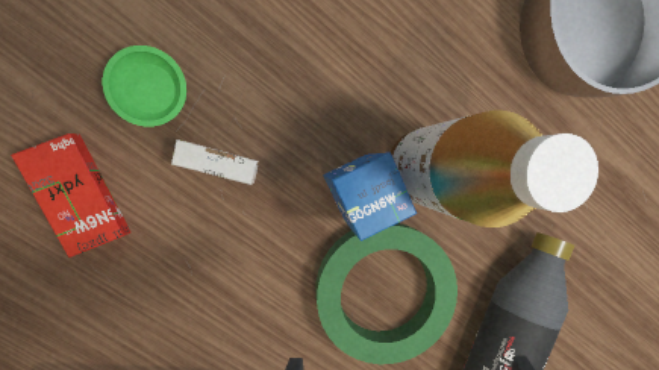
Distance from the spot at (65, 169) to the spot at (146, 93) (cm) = 7.4 cm
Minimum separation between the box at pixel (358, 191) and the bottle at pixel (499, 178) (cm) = 0.9 cm
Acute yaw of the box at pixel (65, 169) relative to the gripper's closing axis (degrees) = 69°
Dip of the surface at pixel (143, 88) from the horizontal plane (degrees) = 0°
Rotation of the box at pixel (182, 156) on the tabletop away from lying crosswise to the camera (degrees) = 15°
